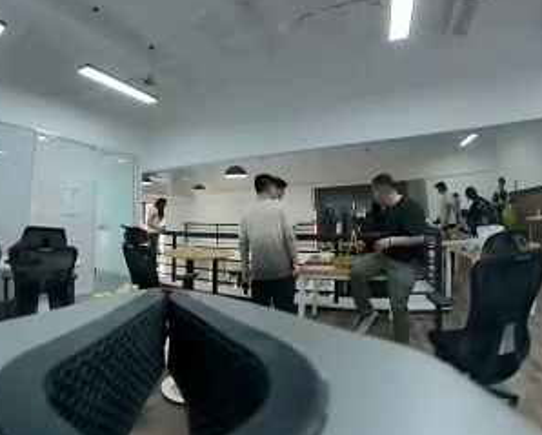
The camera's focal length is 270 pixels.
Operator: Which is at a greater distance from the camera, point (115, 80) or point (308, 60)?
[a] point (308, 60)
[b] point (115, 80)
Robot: a
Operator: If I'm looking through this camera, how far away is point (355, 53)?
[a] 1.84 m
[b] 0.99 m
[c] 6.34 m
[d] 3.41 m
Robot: d
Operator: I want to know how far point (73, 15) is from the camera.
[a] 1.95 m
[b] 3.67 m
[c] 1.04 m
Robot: a
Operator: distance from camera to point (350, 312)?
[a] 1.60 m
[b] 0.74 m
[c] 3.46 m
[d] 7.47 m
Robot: c
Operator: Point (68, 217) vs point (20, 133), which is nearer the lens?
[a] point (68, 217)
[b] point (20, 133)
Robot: b
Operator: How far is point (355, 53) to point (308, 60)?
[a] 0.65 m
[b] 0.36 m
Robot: a
